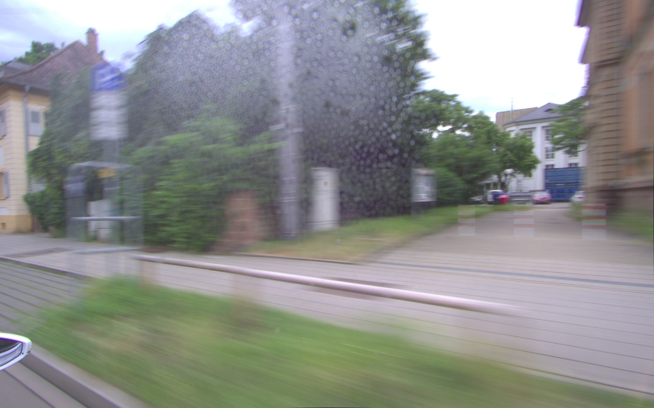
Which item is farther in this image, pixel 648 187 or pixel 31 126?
pixel 31 126

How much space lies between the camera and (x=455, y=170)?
97.0 feet

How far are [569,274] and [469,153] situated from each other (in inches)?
919

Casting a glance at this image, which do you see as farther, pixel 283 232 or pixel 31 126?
pixel 31 126

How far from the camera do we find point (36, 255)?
930 cm

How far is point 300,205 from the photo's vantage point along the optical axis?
9735mm

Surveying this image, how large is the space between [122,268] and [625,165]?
59.9 feet

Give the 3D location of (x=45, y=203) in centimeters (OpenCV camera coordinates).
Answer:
(-1277, -32, 1514)

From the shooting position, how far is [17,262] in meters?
8.74

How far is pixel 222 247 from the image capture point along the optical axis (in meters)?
9.11

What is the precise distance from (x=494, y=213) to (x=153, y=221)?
21.5 metres

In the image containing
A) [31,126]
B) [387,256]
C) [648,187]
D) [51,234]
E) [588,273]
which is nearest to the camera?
[588,273]

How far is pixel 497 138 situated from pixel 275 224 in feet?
186

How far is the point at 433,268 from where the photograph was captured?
6.45 m

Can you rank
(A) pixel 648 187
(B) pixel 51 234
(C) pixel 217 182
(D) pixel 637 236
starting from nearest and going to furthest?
(C) pixel 217 182, (D) pixel 637 236, (A) pixel 648 187, (B) pixel 51 234

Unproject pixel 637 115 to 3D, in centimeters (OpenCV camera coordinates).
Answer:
(1144, -336, 1235)

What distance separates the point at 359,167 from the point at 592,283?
10635mm

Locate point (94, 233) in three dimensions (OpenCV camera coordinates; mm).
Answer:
(-8692, 838, 12473)

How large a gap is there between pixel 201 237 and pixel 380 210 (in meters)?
8.52

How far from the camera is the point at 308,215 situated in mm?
11002

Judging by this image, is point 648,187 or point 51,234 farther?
point 51,234

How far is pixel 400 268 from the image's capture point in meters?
6.49

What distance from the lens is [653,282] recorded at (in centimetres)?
504
